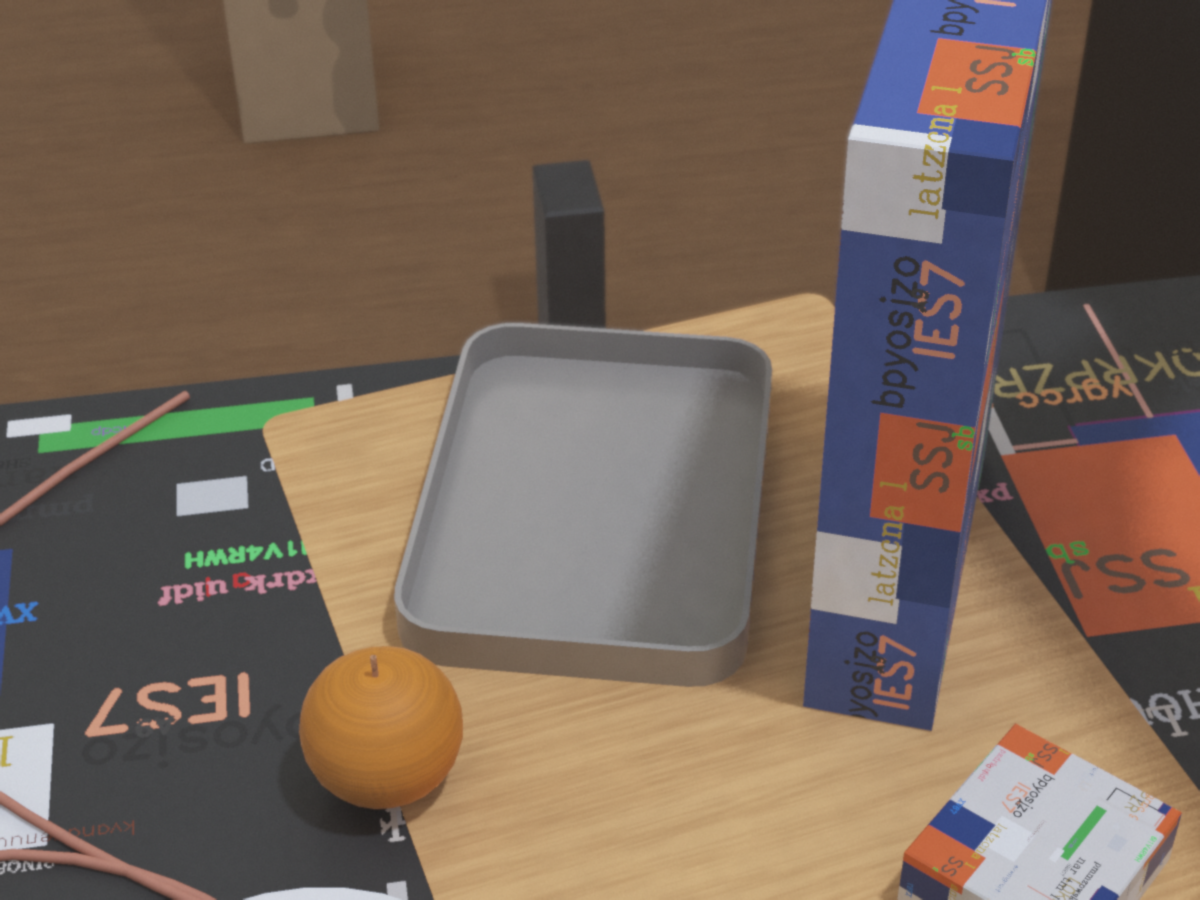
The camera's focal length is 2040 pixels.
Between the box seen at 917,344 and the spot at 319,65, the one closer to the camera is the box seen at 917,344.
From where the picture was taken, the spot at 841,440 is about 0.751 m away.
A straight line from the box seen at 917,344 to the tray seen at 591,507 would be 0.262 m long.
